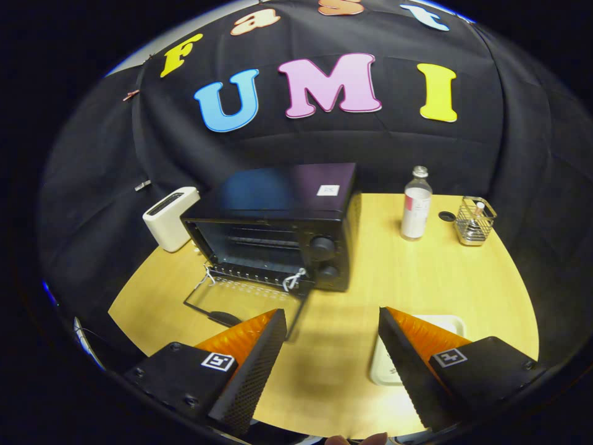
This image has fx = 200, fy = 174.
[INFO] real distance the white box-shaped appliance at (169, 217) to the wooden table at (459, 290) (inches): 31.8
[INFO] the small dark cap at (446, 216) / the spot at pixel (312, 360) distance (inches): 21.1
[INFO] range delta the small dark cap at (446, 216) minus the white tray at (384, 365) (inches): 10.0
